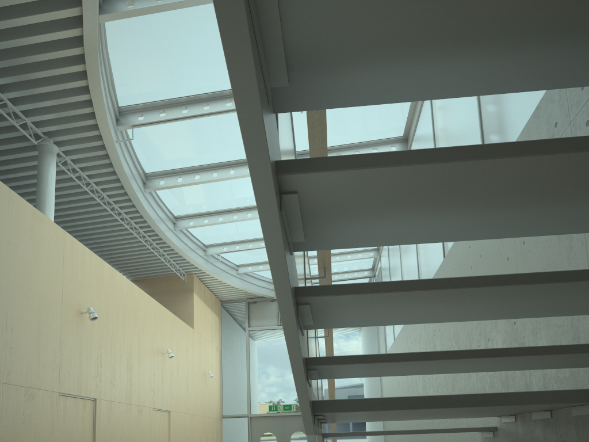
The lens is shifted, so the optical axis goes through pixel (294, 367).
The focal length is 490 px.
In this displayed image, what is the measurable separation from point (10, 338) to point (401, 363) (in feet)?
14.9

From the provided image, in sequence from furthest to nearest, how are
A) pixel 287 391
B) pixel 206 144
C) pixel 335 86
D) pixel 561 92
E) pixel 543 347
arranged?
pixel 287 391
pixel 206 144
pixel 561 92
pixel 543 347
pixel 335 86

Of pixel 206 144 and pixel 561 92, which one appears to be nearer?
pixel 561 92

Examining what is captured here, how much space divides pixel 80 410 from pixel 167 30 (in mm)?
4620

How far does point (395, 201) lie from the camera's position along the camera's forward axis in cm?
130

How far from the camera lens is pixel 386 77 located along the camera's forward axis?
3.50ft

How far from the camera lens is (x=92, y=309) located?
6526 mm

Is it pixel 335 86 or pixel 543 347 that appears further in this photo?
pixel 543 347

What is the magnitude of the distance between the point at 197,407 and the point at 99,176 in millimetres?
5949

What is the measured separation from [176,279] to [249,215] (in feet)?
9.55

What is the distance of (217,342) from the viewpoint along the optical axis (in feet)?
46.8

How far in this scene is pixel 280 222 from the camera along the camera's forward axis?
1.23m

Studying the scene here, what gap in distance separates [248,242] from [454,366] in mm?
10027

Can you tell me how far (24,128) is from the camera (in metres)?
6.03

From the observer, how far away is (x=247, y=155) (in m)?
1.03

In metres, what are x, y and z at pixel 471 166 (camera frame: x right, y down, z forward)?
(0.41, -0.47, 1.14)

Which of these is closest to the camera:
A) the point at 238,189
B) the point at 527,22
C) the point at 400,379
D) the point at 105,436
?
the point at 527,22

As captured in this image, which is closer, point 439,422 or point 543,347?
point 543,347

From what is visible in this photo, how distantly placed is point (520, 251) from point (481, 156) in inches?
108

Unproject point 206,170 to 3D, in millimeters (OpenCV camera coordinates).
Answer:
(-1492, -3322, 8256)

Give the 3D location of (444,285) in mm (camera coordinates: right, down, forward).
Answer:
(483, -265, 1574)

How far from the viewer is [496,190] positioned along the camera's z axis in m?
1.26

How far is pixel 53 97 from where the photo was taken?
556 centimetres
